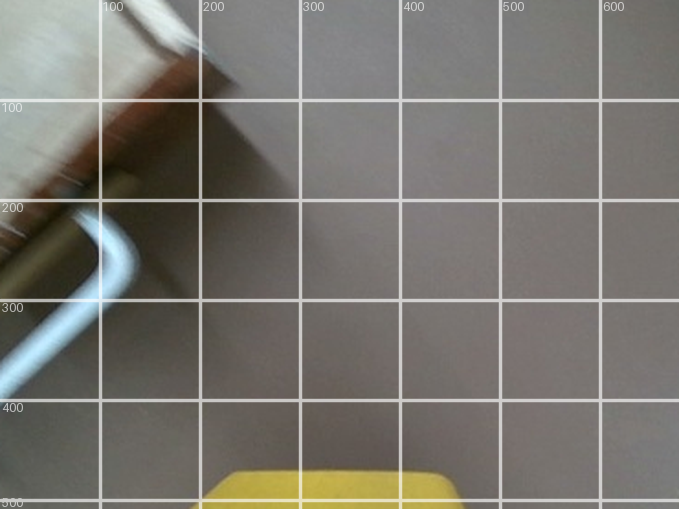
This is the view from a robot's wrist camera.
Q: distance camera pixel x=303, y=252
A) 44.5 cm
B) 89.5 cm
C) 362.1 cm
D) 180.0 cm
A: A
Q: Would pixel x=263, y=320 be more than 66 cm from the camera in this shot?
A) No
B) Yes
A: A
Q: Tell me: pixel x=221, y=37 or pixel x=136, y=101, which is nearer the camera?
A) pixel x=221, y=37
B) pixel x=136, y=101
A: B
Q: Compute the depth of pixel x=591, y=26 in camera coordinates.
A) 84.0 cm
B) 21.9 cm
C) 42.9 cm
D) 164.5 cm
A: C
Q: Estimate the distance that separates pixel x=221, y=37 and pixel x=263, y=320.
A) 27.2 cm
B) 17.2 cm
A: B
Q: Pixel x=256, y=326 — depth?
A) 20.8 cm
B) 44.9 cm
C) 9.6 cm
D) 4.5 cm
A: B
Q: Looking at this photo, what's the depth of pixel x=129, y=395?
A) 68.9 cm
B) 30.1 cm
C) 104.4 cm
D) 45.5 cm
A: D
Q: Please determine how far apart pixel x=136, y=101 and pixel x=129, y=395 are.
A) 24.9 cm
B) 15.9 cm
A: A
